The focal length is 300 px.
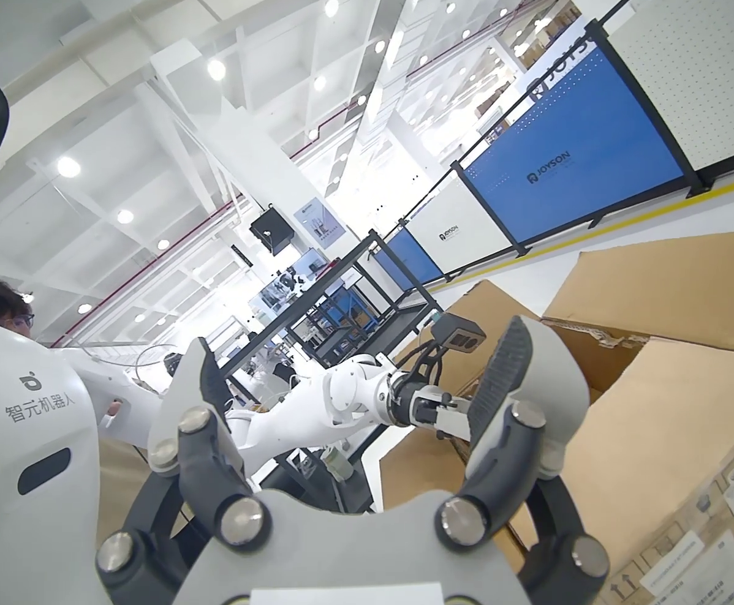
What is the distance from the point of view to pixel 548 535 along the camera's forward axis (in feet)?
0.24

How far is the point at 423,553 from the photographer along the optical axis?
0.05 m

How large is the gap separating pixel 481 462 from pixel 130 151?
5.24 m

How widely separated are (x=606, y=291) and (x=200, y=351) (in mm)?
443

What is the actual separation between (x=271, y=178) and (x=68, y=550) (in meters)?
4.16

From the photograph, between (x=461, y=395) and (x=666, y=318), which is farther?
(x=461, y=395)

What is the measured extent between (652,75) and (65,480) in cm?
258.4

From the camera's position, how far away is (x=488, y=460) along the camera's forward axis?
0.07 m

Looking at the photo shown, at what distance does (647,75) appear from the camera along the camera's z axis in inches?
56.29

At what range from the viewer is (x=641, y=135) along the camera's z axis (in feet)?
5.42

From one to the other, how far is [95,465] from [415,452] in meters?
0.39

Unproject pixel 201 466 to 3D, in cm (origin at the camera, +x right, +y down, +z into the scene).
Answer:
(-4.0, 3.9, 6.8)

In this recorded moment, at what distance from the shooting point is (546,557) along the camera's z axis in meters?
0.07

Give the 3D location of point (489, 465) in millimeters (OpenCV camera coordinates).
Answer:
(27, 37, 65)

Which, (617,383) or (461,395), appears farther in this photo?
(461,395)

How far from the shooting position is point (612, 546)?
18.2 cm

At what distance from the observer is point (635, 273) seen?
33.4 cm

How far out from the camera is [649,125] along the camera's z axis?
1580 millimetres

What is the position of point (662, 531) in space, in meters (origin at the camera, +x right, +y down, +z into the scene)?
(0.190, 0.147, 0.169)

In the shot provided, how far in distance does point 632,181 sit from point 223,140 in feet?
14.00

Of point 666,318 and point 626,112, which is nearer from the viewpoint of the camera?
point 666,318

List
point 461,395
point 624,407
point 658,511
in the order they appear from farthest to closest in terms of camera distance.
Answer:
point 461,395 > point 624,407 > point 658,511

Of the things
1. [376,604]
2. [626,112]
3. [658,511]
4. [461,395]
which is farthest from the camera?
[626,112]
